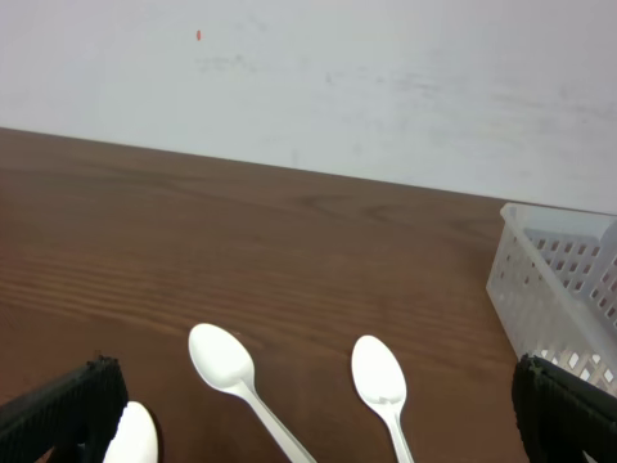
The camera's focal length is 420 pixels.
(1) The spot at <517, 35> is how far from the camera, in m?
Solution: Approximately 0.494 m
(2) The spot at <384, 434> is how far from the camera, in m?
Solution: Approximately 0.272 m
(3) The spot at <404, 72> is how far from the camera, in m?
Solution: Approximately 0.530 m
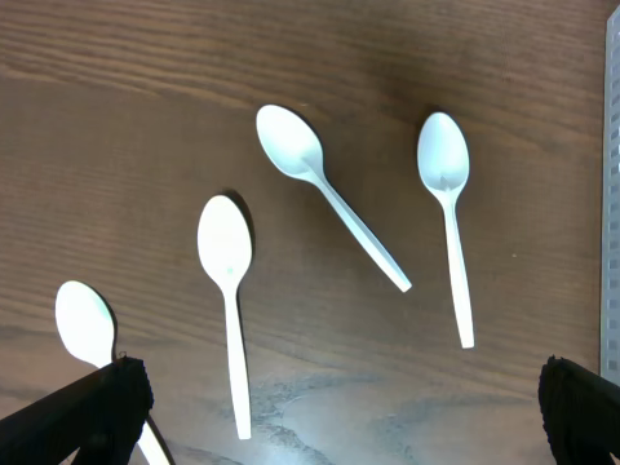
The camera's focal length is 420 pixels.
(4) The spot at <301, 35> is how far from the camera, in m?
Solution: Approximately 0.339 m
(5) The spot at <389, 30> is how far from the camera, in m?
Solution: Approximately 0.333 m
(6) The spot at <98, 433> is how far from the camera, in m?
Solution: Approximately 0.082 m
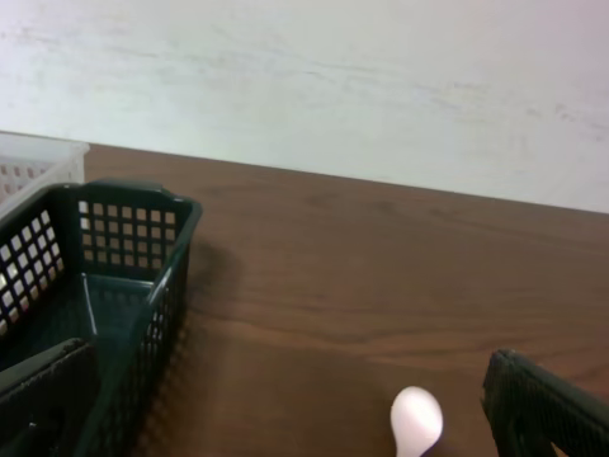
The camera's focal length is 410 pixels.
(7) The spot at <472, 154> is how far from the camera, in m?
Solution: Approximately 0.588 m
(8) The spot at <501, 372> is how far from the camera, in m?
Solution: Approximately 0.090 m
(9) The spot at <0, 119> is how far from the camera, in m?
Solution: Approximately 0.597 m
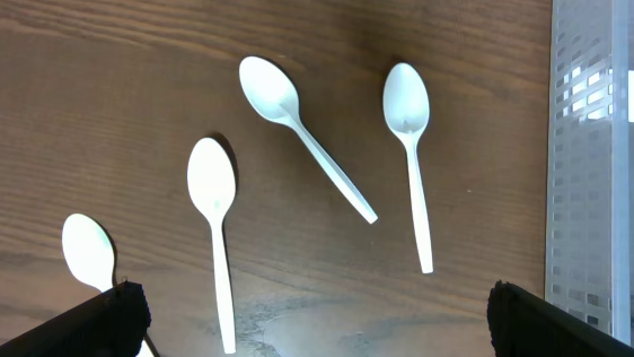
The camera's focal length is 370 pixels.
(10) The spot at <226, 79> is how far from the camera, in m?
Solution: Approximately 0.316 m
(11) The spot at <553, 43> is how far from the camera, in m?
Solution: Approximately 0.312 m
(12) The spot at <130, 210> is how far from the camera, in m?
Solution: Approximately 0.301 m
